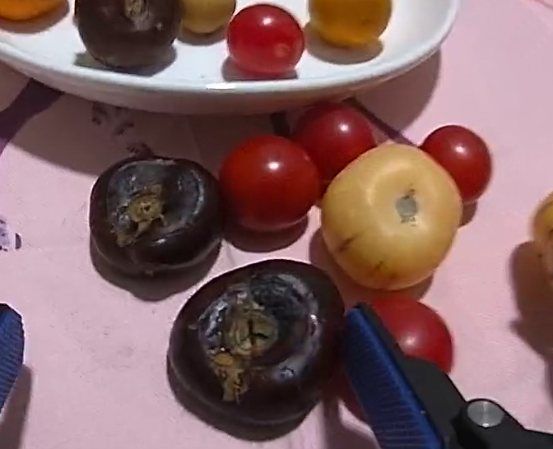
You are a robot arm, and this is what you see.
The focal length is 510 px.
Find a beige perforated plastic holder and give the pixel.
Not visible.
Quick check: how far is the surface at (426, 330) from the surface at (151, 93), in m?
Around 0.105 m.
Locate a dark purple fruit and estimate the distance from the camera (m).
(253, 349), 0.121 m
